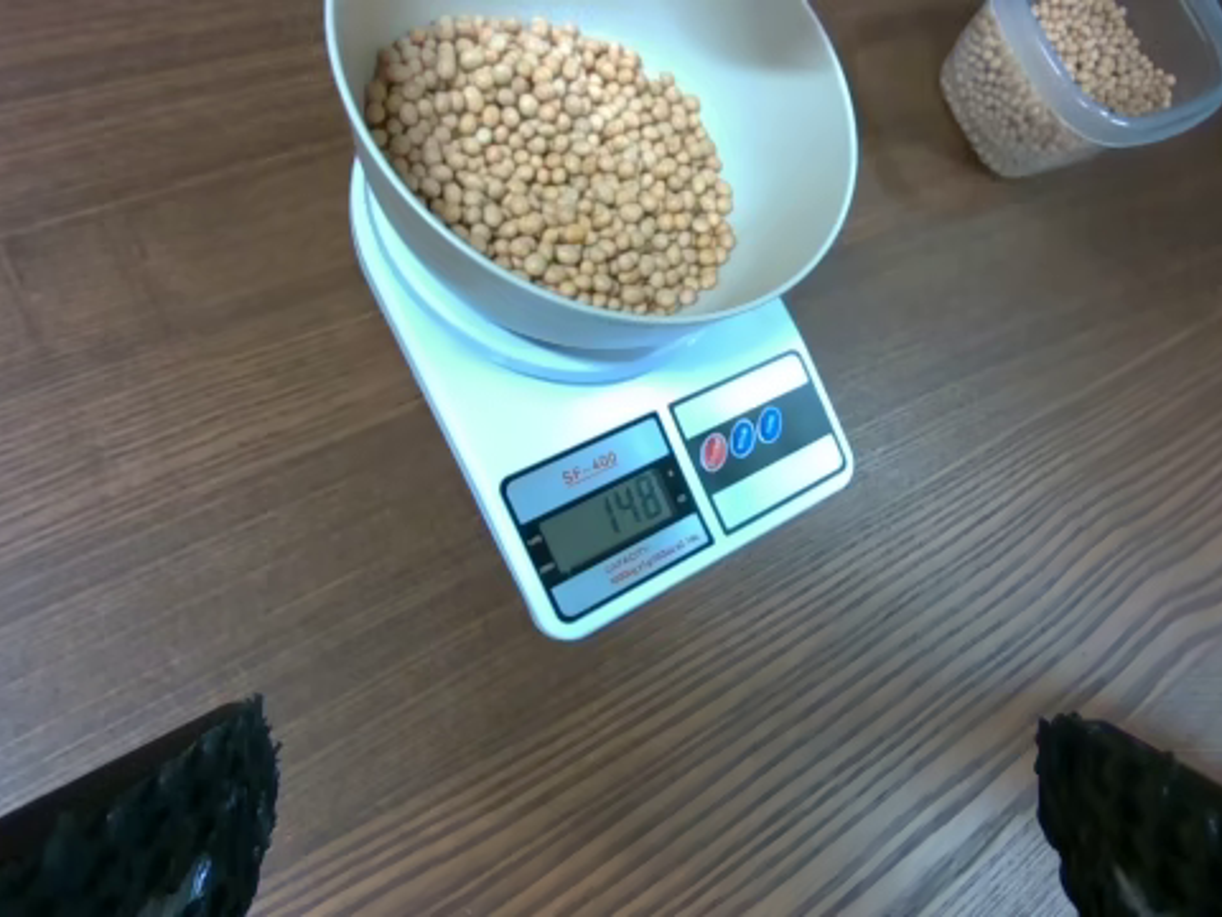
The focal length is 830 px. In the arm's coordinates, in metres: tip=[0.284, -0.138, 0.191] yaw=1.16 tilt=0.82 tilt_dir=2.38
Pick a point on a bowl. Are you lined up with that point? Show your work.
Bowl: pixel (808, 154)
Going straight down, the gripper lands at: (462, 725)
Error right in the picture ≈ 0.094 m
Error up in the picture ≈ 0.194 m
Picture right, in the arm's axes = (cos(yaw), sin(yaw)) = (cos(1.16), sin(1.16)) = (0.399, 0.917)
Picture up, in the arm's axes = (-sin(yaw), cos(yaw)) = (-0.917, 0.399)
Move = error right × picture right + error up × picture up = 0.094 × (0.399, 0.917) + 0.194 × (-0.917, 0.399) = (-0.140, 0.164) m
Target = tip + move = (0.284, -0.138) + (-0.140, 0.164) = (0.144, 0.026) m
Length of the move = √((-0.140)² + 0.164²) = 0.216 m
Lined up (within 0.02 m)? 0.216 ≥ 0.02, so no
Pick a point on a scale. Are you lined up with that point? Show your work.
Scale: pixel (653, 510)
Going straight down, the gripper lands at: (462, 725)
Error right in the picture ≈ 0.061 m
Error up in the picture ≈ 0.077 m
Picture right, in the arm's axes = (cos(yaw), sin(yaw)) = (cos(1.16), sin(1.16)) = (0.399, 0.917)
Picture up, in the arm's axes = (-sin(yaw), cos(yaw)) = (-0.917, 0.399)
Move = error right × picture right + error up × picture up = 0.061 × (0.399, 0.917) + 0.077 × (-0.917, 0.399) = (-0.046, 0.087) m
Target = tip + move = (0.284, -0.138) + (-0.046, 0.087) = (0.238, -0.051) m
Length of the move = √((-0.046)² + 0.087²) = 0.098 m
Lined up (within 0.02 m)? 0.098 ≥ 0.02, so no
